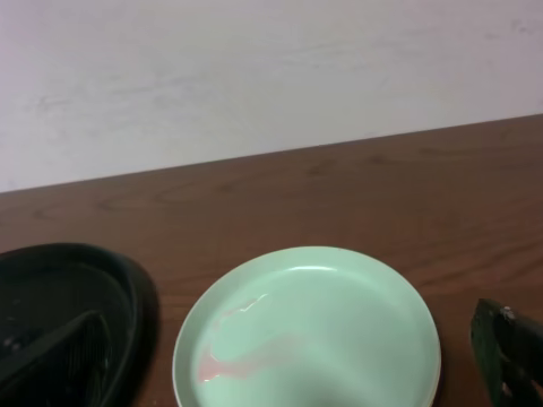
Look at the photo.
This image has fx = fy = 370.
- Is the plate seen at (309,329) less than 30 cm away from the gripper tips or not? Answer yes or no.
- Yes.
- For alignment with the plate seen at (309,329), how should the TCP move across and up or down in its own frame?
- 2.3 cm right; 14.2 cm down.
